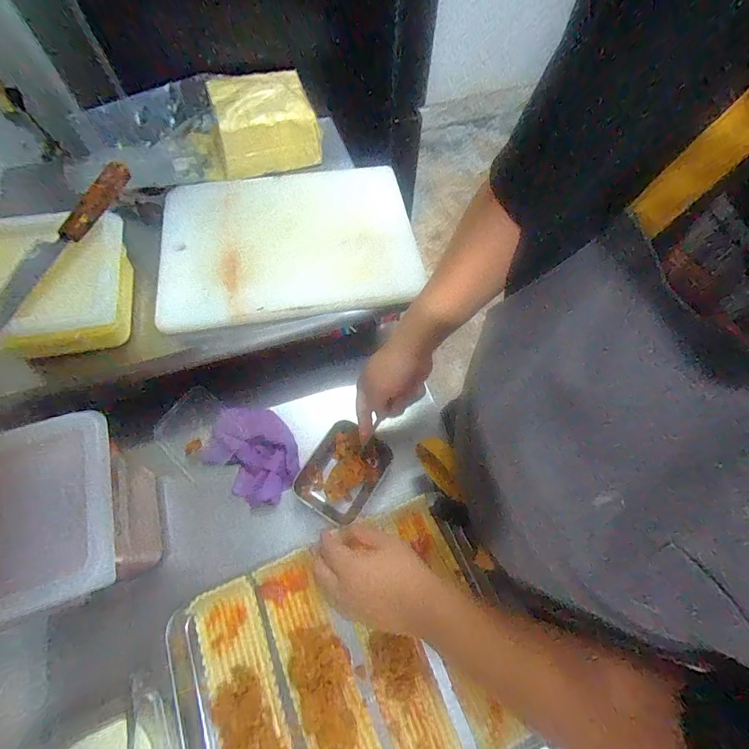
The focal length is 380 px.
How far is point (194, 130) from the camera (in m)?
0.62
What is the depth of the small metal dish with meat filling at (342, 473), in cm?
56.3
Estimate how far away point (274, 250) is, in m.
0.62
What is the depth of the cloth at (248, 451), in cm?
59.0
